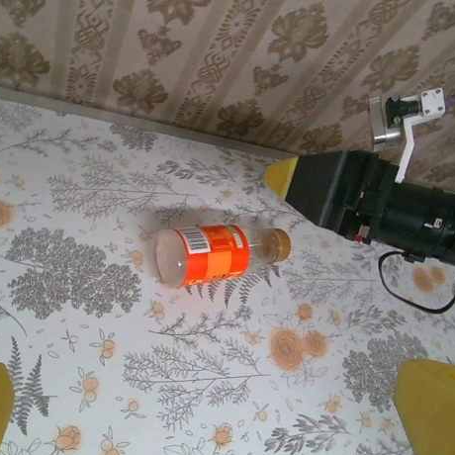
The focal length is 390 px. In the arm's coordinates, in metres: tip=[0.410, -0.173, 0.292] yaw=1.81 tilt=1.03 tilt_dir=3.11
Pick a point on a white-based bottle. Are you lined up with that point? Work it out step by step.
White-based bottle: pixel (193, 256)
Where the gripper would land if it went straight down: (65, 434)
Gap right in the picture ~ 0.084 m
Gap up in the picture ~ 0.147 m
Picture right, in the arm's axes = (cos(yaw), sin(yaw)) = (cos(1.81), sin(1.81)) = (-0.237, 0.972)
Picture up, in the arm's axes = (-sin(yaw), cos(yaw)) = (-0.972, -0.237)
Move = gap right * picture right + gap up * picture up = 0.084 * (-0.237, 0.972) + 0.147 * (-0.972, -0.237) = (-0.163, 0.047) m
New position = tip + move = (0.410, -0.173) + (-0.163, 0.047) = (0.247, -0.126) m
Distance to move = sqrt((-0.163)**2 + 0.047**2) = 0.170 m
Lined up (within 0.02 m)? 0.170 >= 0.02, so no
